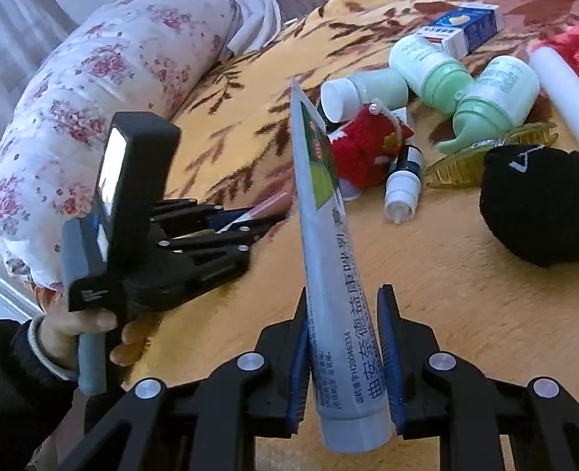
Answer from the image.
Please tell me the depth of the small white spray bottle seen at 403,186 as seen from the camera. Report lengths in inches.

7.8 inches

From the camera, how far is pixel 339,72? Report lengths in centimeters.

36.9 centimeters

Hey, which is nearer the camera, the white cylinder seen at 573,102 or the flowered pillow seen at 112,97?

the white cylinder

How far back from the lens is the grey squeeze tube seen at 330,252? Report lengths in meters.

0.111 meters

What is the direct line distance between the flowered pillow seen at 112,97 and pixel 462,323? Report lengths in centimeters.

53.0 centimeters

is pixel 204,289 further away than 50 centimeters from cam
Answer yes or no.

no

